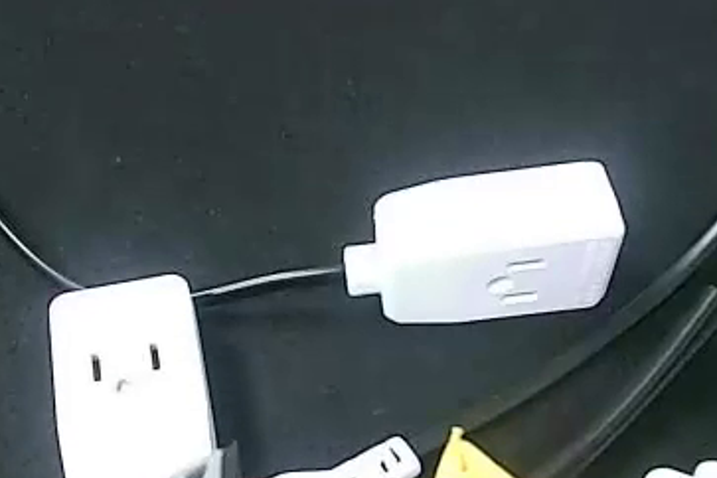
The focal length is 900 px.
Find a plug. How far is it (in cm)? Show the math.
Pixel: (522, 241)
Endpoints: (344, 261), (622, 230)
Size in pixels = √((622 - 344)² + (261 - 230)²) = 280 px
True size ≈ 5.6 cm
Distance from the camera = focal length · true size / size in pixels = 900 · 5.6 / 280 = 18.0 cm
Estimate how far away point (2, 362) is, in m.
0.201
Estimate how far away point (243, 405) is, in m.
0.193
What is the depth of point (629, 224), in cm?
21.2
